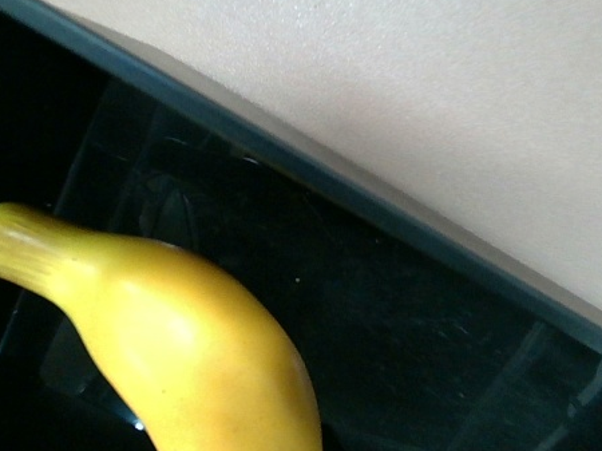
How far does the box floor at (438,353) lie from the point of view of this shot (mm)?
It's roughly 198 millimetres from the lens.
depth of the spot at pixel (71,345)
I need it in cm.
It's 20.1 centimetres away.
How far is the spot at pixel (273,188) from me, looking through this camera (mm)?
Its depth is about 182 millimetres.
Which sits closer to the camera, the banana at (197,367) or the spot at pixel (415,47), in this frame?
Pretty sure it's the banana at (197,367).
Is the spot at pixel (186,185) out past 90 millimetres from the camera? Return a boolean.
true
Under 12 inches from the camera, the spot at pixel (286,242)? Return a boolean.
true
